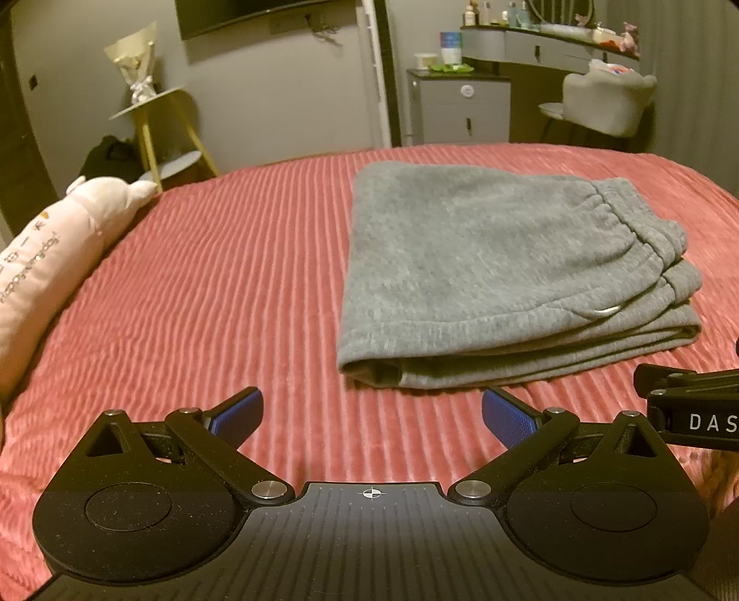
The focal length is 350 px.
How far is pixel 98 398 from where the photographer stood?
0.761 ft

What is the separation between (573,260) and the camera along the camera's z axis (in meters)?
0.264

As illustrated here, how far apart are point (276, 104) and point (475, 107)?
40.89 inches

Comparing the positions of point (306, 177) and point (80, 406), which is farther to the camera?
point (306, 177)

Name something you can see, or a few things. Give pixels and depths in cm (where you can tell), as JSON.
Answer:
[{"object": "pink ribbed bedspread", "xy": [208, 296], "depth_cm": 31.5}, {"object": "pale chair", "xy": [605, 101], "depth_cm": 89.8}, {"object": "dressing table", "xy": [549, 41], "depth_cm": 93.5}, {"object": "pink plush pillow", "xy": [50, 273]}, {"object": "grey drawer cabinet", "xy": [462, 107], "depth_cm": 118.4}, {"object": "yellow-legged side table", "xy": [148, 142], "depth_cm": 129.0}]

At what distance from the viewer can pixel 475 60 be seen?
1.193 m

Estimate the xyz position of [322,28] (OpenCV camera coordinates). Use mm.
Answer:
(-218, -1365, 1292)

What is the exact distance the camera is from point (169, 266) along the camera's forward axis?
365 millimetres

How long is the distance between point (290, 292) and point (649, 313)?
314mm

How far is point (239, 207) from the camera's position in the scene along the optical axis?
0.445m

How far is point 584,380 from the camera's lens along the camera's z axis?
0.701 ft

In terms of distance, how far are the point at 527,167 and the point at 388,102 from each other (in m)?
1.149

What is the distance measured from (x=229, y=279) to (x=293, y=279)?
0.071m

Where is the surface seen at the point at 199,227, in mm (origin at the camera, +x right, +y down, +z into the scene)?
(-229, -106, 424)

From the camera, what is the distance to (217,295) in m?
0.312

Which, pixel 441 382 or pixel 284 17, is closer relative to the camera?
pixel 441 382

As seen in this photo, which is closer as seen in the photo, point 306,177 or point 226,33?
point 306,177

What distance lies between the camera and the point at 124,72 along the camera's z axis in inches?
43.14
